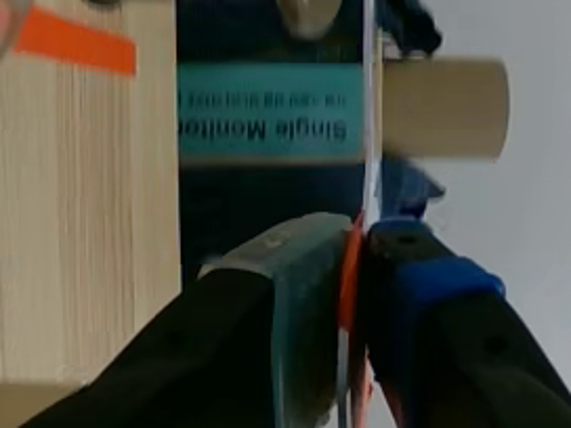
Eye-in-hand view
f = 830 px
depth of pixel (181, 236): 56cm
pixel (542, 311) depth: 151cm
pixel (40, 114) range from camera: 36cm
